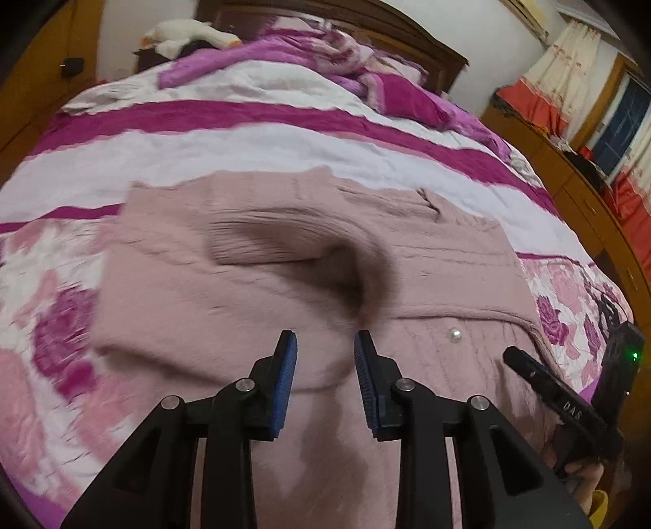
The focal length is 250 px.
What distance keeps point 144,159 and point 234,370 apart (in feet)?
0.905

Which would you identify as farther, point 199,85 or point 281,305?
point 199,85

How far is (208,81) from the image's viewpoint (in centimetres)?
39.7

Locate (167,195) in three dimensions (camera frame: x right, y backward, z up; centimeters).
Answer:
(-14.1, -18.3, 7.0)

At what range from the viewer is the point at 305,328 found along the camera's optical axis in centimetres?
15.4

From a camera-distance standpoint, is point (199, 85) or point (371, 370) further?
point (199, 85)

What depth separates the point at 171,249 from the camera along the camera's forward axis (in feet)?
0.486

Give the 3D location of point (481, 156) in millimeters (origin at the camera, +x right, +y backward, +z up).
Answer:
(432, -541, 324)

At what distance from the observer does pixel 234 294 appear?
14.5 centimetres

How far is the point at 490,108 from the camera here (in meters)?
1.575

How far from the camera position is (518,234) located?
36.8 centimetres

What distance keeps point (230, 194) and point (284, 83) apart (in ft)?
1.414

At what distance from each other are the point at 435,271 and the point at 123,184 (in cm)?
34.3

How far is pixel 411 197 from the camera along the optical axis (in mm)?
311

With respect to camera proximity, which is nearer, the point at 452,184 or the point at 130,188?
the point at 130,188

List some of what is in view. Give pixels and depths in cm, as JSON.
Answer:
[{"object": "sweater", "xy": [260, 292], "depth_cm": 15.2}]

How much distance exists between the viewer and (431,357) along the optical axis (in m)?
0.173

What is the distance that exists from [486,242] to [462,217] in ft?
0.167
